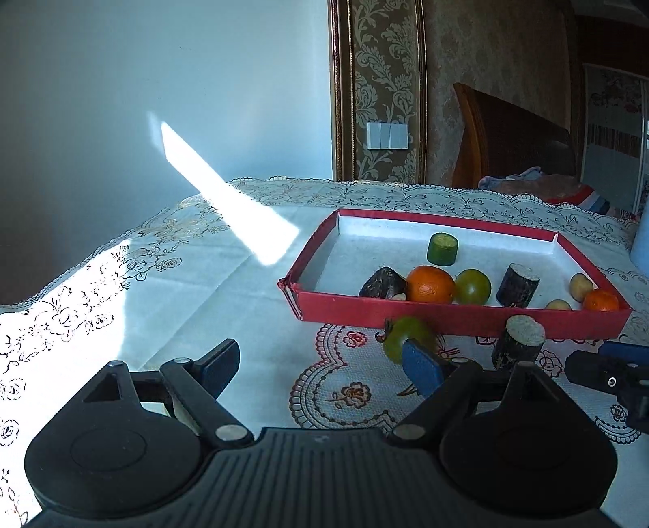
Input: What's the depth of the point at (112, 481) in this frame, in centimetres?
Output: 3.7 cm.
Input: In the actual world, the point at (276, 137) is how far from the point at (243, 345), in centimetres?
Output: 75.5 cm.
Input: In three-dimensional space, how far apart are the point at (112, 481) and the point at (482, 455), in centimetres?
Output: 7.4 cm.
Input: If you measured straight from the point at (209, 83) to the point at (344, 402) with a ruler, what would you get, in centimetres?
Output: 83.8 cm.
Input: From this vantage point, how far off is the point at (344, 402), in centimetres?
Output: 17.0 cm.
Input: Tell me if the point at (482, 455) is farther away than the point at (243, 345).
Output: No.
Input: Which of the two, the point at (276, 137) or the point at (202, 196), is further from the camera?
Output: The point at (276, 137).
